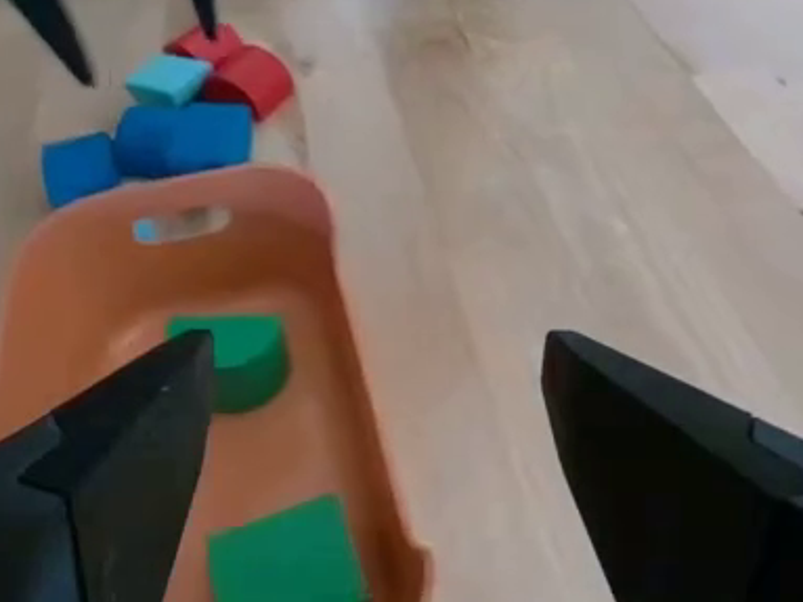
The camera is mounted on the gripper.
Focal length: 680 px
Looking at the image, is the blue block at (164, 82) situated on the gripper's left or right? left
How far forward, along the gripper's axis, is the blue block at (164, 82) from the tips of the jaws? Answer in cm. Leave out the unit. 24.3
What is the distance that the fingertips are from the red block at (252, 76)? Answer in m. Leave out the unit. 0.246
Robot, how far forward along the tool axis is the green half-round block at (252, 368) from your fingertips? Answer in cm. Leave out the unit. 9.3
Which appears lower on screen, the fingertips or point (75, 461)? point (75, 461)
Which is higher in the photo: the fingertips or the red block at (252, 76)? the red block at (252, 76)
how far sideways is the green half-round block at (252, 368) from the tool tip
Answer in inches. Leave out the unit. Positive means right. -1.2
